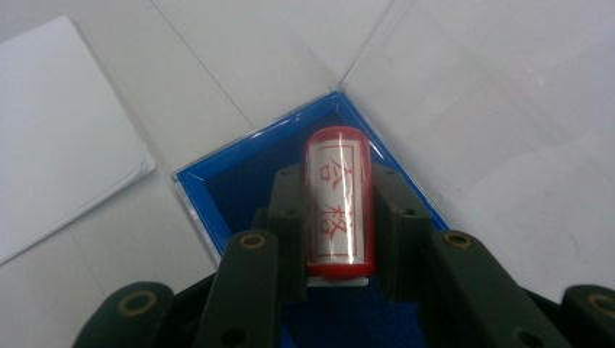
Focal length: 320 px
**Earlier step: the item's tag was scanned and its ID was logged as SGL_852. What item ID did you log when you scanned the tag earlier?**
SGL_852

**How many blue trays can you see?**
I can see one blue tray.

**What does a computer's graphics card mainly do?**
It processes and renders the images that are shown on the screen.

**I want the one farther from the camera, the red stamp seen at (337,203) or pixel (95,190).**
pixel (95,190)

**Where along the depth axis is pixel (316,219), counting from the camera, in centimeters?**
8.9

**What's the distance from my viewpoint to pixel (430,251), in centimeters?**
7.0

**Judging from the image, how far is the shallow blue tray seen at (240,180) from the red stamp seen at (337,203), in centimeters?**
5.5

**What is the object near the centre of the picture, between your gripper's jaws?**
It is a small red cylinder with red characters on a pale label, which looks like a stamp.

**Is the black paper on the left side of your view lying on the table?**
There is paper lying on the left, but it is white rather than black.

